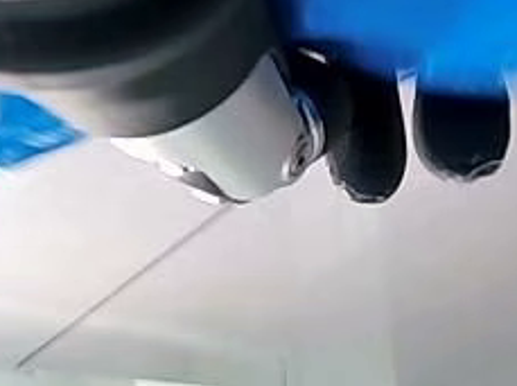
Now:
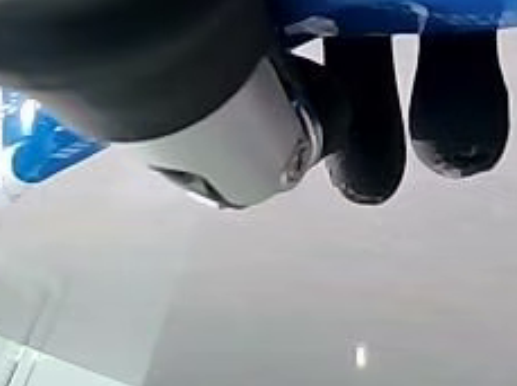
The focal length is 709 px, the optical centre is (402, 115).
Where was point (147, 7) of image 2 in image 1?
on the gripper
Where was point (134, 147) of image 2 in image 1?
on the gripper
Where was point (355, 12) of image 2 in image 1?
on the gripper
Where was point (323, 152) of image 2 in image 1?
on the gripper
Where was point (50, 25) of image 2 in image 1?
on the gripper
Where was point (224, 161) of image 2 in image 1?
on the gripper
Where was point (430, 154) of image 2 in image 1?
on the gripper
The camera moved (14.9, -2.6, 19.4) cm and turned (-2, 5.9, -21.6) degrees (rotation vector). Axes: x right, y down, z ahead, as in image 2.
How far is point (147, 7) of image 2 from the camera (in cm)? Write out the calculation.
Same point in image 1: it moves with the camera, so can't triangulate
Depth ~ 6.8 cm
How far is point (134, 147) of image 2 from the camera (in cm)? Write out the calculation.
Same point in image 1: it moves with the camera, so can't triangulate
Depth ~ 9.0 cm
